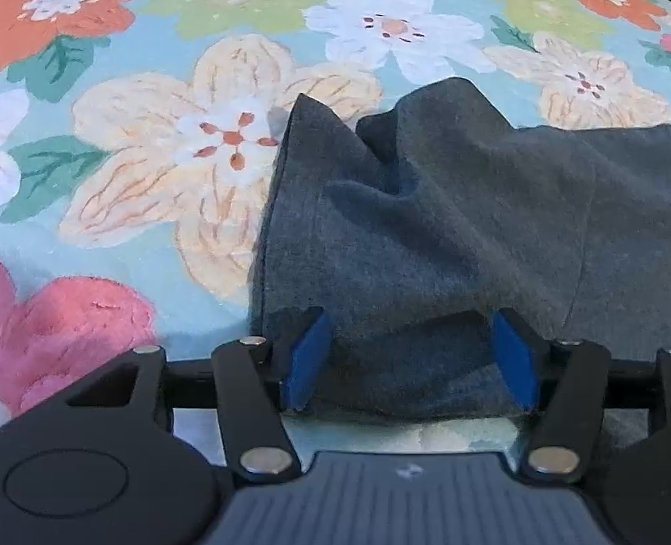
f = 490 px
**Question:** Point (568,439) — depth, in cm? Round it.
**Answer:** 6 cm.

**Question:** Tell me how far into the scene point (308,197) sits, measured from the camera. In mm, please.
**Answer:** 197 mm.

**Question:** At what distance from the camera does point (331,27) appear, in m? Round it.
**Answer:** 0.30 m.

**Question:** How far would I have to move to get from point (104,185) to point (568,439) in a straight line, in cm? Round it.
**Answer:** 20 cm.

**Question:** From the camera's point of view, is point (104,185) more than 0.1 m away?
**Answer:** Yes.

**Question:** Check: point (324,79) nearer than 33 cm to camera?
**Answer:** Yes.

